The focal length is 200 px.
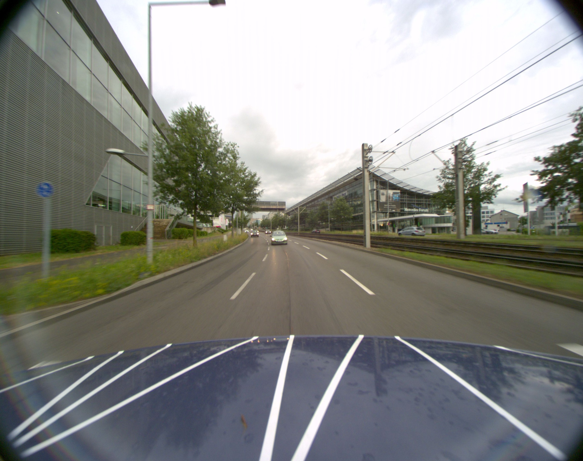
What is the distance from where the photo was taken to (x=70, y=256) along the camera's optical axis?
38.1 ft

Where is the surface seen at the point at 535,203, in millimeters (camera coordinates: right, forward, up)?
(24933, 20983, 2957)

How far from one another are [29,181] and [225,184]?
12.1 metres

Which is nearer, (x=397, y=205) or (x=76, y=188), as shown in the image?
(x=76, y=188)

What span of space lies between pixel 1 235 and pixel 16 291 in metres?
10.9

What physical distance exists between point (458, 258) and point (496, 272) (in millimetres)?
4672

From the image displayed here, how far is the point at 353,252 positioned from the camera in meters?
13.5

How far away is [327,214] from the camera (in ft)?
253

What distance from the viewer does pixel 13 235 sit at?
11.8m

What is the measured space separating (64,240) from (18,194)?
159 inches

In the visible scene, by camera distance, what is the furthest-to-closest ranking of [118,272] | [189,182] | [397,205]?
[397,205] → [189,182] → [118,272]

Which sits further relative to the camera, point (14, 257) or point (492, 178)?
point (492, 178)

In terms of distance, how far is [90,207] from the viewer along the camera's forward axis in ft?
59.3

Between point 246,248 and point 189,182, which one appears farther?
point 246,248

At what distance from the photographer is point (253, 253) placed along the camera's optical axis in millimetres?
15358

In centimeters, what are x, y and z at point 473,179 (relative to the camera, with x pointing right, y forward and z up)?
(2454, 2773, 718)

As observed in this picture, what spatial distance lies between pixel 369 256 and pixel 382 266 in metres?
3.15

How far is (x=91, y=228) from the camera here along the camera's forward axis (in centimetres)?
1824

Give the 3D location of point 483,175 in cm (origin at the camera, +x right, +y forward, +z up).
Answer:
(2359, 2534, 702)

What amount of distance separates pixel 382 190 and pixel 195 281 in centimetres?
7079

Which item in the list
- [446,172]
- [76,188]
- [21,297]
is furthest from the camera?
[446,172]

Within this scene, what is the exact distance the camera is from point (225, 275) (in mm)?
8106

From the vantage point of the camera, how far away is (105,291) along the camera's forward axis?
5.56 metres
